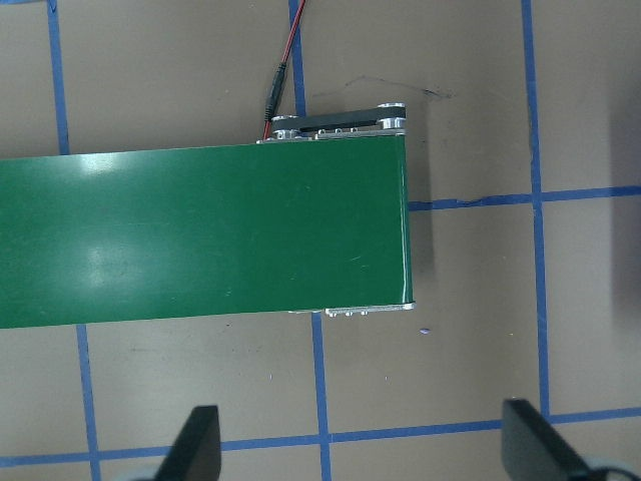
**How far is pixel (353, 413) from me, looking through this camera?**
About 0.488 m

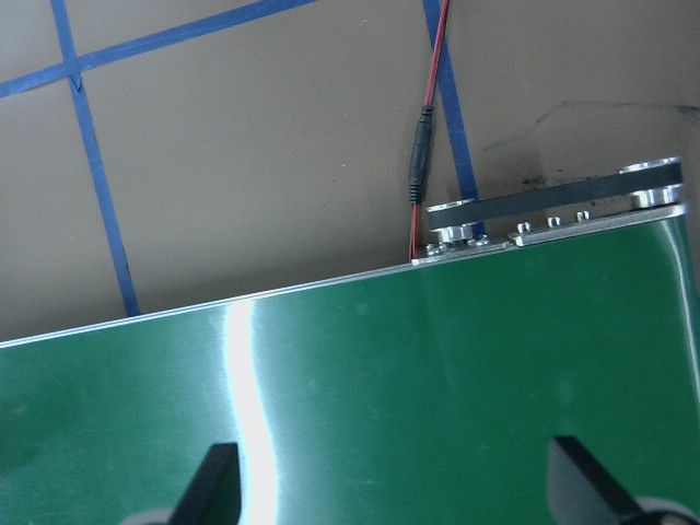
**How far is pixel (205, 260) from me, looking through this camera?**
About 0.342 m

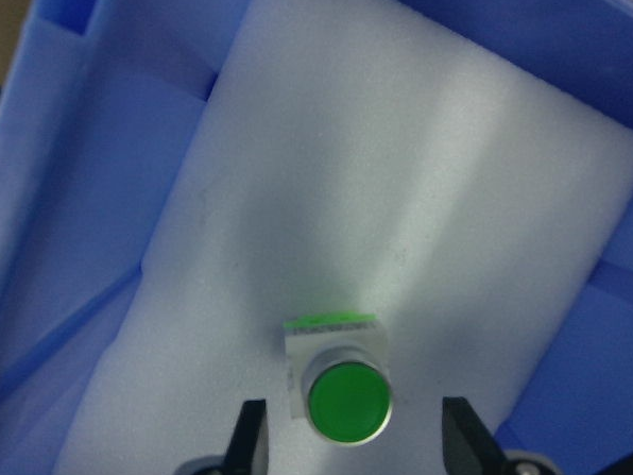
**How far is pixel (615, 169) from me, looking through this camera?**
About 0.221 m

